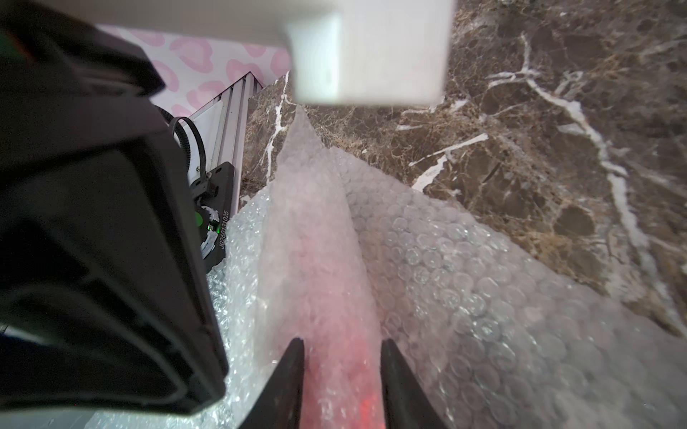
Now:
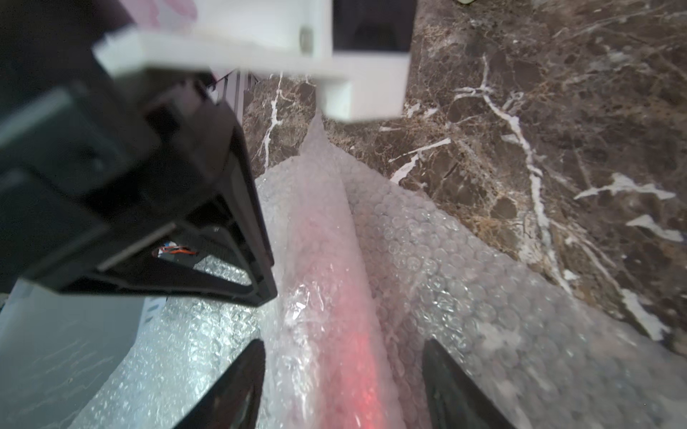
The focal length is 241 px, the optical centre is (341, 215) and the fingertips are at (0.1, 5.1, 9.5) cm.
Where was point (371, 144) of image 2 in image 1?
[387, 146]
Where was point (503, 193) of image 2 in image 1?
[570, 201]
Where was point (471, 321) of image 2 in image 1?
[544, 389]
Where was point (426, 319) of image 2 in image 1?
[474, 380]
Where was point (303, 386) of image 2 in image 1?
out of view
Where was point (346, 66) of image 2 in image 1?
out of view
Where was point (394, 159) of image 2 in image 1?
[416, 162]
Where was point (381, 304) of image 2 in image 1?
[406, 351]
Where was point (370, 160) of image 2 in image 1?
[387, 165]
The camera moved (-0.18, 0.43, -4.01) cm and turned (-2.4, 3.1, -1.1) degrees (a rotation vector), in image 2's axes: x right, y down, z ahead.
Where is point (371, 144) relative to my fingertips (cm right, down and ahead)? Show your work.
Match in image 1: (387, 146)
Lens distortion: small
Corrected for the turn = (387, 146) rotated by (2.4, -3.1, 1.1) degrees = (376, 136)
Disparity in y = 136 - 144 = -8 px, too small to triangulate
Depth ~ 24.7 cm
Right of the camera ~ 3.1 cm
Down from the camera ~ -6.8 cm
Offset = (right, down, depth) - fingertips = (3.1, -6.8, 24.7) - (0.1, 5.1, 9.5) = (3.0, -11.9, 15.2) cm
Would the fingertips close on that exact spot? no
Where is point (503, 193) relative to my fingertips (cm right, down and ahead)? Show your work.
Match in image 1: (570, 201)
Lens distortion: small
Corrected for the turn = (570, 201) rotated by (2.4, -3.1, 1.1) degrees = (547, 196)
Disparity in x = 547 - 503 = 44 px
Pixels from centre = 547 - 341 = 206 px
Depth = (focal length * move right - pixels from centre * move ahead) / disparity = (241 * (-0.18) - 206 * (-4.01)) / 44 = (-43.38 - (-826.06)) / 44 = 782.68 / 44 = 17.8 cm
Right of the camera = (x - centre x) * depth / focal length = (503 - 341) * 17.8 / 241 = 12.0 cm
Down from the camera = (y - centre y) * depth / focal length = (193 - 215) * 17.8 / 241 = -1.6 cm
Offset = (right, down, depth) - fingertips = (12.0, -1.6, 17.8) - (0.1, 5.1, 9.5) = (11.9, -6.7, 8.3) cm
Would the fingertips close on that exact spot? no
